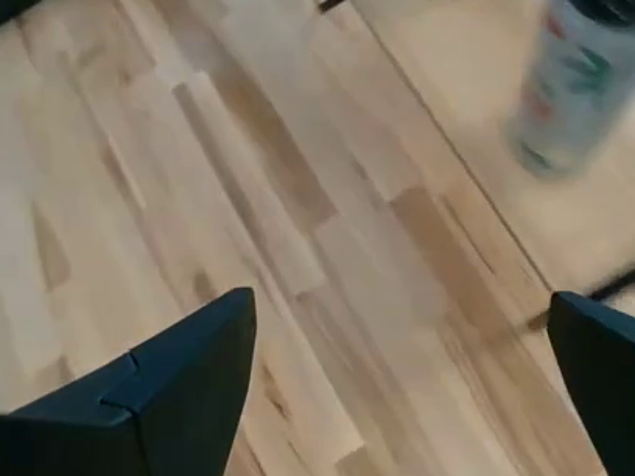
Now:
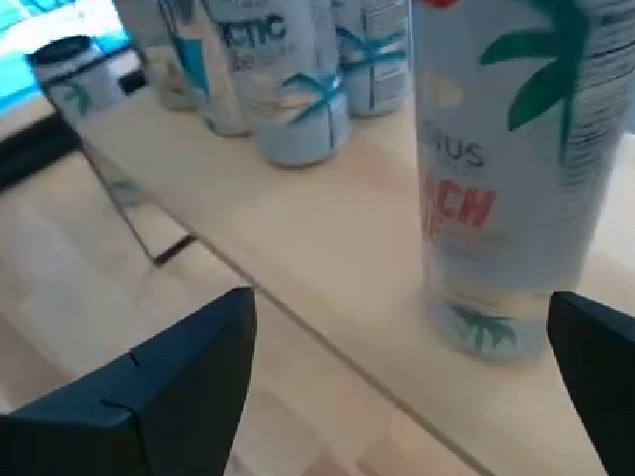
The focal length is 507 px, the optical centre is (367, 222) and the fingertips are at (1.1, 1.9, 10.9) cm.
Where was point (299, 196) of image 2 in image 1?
[448, 18]
